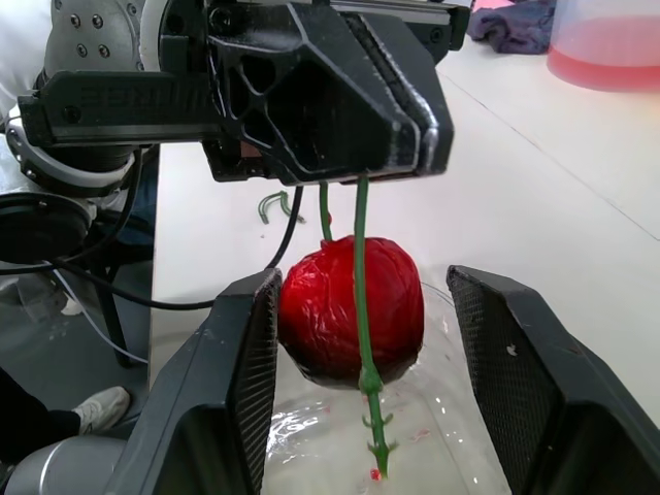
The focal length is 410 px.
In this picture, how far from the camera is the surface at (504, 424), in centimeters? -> 7.1 centimeters
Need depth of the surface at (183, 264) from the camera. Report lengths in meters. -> 0.380 meters
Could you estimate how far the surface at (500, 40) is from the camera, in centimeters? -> 56.2 centimeters
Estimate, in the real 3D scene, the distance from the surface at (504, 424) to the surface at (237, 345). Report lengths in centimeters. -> 4.9 centimeters
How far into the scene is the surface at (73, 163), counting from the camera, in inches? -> 9.0 inches
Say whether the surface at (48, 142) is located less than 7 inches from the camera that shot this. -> yes
